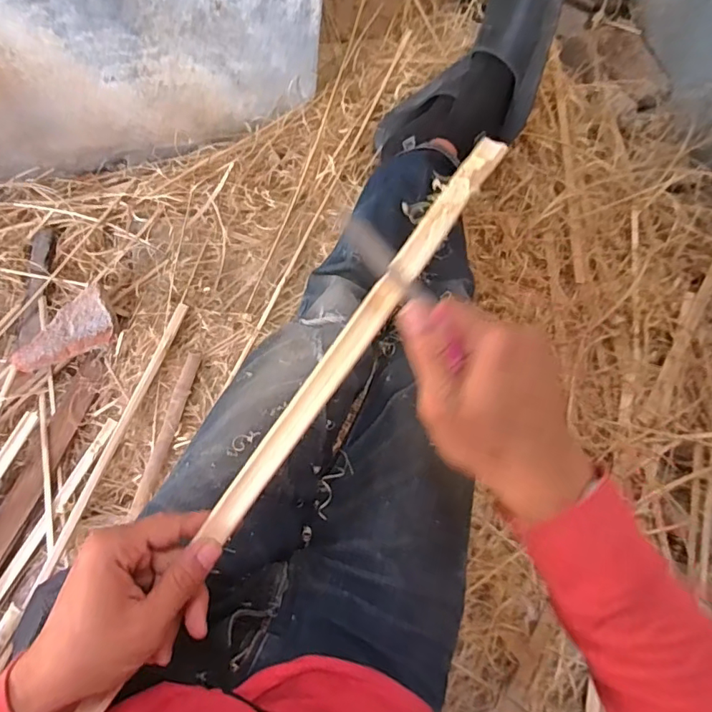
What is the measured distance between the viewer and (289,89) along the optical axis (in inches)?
34.47

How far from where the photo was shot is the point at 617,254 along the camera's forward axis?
0.96 metres

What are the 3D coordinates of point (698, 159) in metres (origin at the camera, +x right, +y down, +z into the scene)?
(0.598, -0.351, 1.037)

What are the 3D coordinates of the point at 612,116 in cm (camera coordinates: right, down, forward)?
(45.3, -43.6, 103.0)

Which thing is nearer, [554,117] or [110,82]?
[110,82]

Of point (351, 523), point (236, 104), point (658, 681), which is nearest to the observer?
point (658, 681)

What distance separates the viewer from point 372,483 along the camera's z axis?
1.854ft

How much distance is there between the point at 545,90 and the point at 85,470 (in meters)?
1.04

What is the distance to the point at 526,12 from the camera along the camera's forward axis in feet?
2.60

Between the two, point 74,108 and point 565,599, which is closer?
point 565,599

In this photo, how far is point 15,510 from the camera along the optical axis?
726mm

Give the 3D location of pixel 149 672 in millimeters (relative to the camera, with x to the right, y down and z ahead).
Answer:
(-152, 232, 351)

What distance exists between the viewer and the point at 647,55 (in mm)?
1094

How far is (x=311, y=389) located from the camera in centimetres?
33.4

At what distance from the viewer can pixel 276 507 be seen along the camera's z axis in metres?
0.51

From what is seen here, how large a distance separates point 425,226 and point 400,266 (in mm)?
32

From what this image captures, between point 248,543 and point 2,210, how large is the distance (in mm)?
817

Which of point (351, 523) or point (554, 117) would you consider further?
point (554, 117)

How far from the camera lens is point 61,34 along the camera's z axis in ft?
2.23

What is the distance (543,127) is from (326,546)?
2.788 feet

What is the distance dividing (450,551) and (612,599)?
23.3 cm

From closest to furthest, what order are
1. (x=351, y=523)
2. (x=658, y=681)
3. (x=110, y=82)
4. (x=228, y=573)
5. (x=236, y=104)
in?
(x=658, y=681)
(x=228, y=573)
(x=351, y=523)
(x=110, y=82)
(x=236, y=104)

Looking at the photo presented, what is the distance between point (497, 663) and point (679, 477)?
37.8cm
